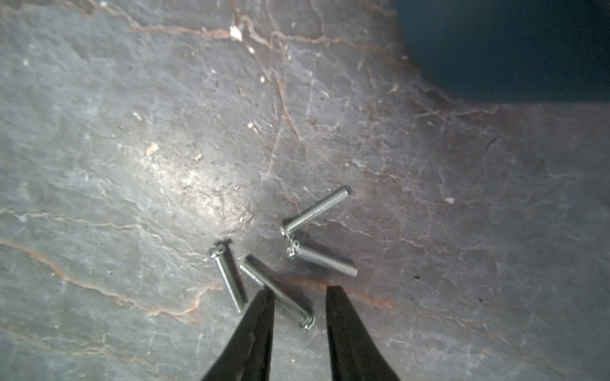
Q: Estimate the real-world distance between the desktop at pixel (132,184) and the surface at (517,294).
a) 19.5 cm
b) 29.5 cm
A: a
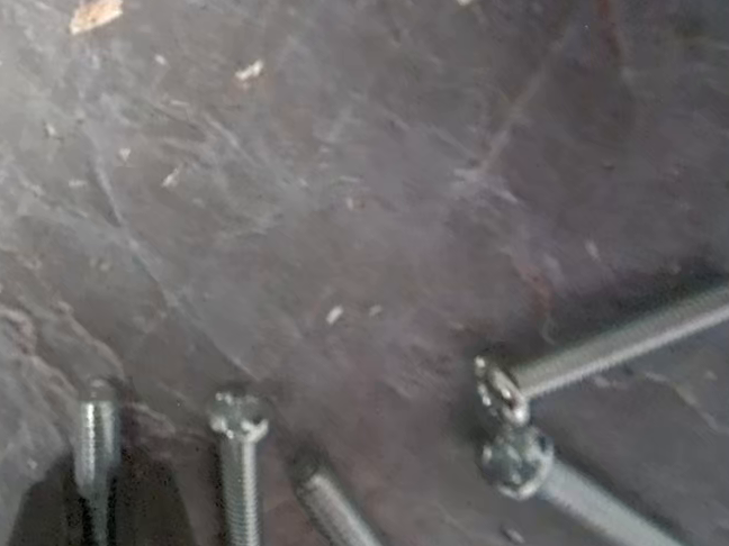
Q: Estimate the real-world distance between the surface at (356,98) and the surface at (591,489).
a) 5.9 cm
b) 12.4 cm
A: a
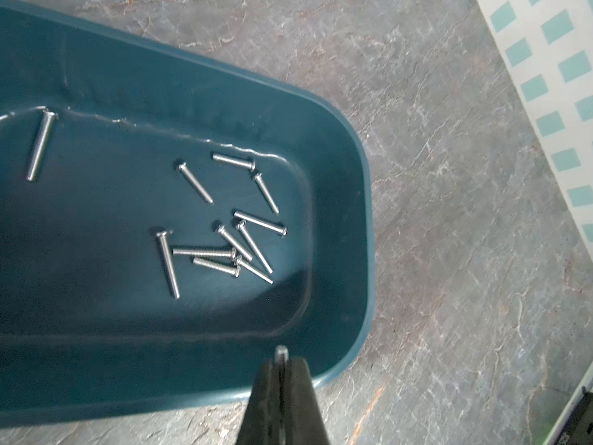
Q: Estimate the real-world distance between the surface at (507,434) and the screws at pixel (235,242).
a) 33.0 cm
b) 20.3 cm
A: a
